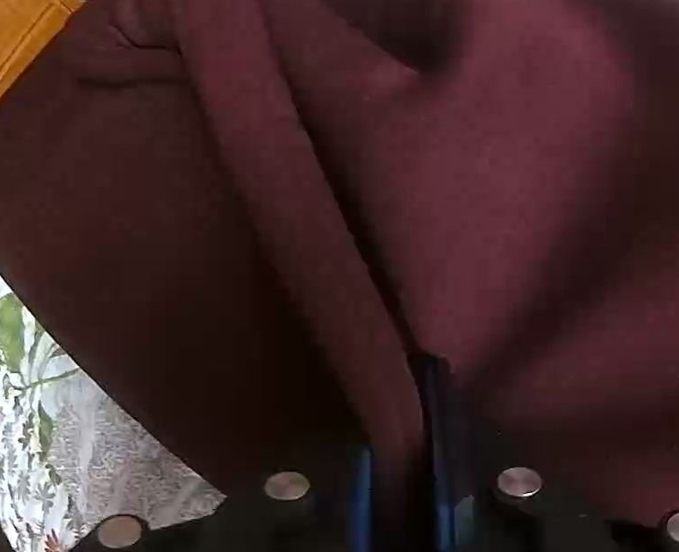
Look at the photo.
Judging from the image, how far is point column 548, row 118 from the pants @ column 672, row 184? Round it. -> Around 4 cm.
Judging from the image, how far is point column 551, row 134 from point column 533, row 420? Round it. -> Around 7 cm.
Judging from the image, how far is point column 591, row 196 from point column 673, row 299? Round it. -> Around 3 cm.
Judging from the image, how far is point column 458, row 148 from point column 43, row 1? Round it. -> Around 167 cm.
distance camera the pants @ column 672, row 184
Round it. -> I'd estimate 10 cm.
